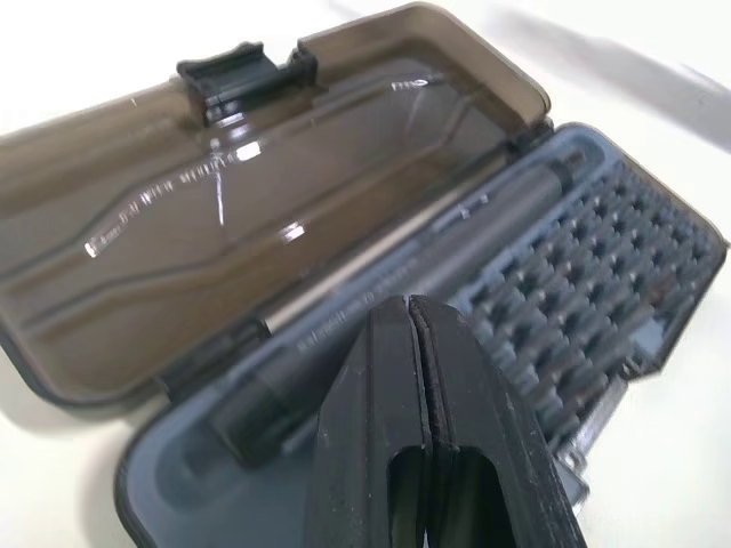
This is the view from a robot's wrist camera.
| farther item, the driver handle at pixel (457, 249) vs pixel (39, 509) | driver handle at pixel (457, 249) |
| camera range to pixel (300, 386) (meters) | 0.100 |
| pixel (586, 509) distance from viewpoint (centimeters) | 12.2 |
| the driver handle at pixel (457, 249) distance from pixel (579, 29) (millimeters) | 222 |
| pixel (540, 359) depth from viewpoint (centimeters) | 12.0 |
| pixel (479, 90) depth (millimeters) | 197 |
